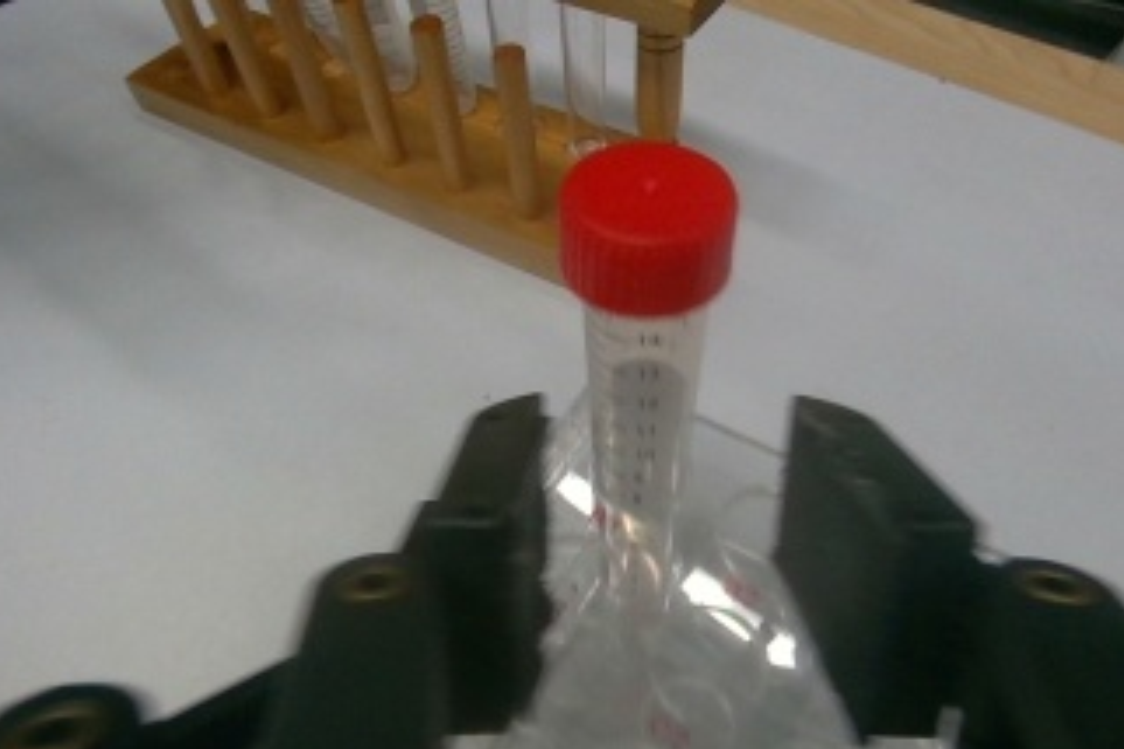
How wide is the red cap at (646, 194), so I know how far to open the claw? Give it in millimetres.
19 mm
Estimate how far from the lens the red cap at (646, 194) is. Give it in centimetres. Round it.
9 cm
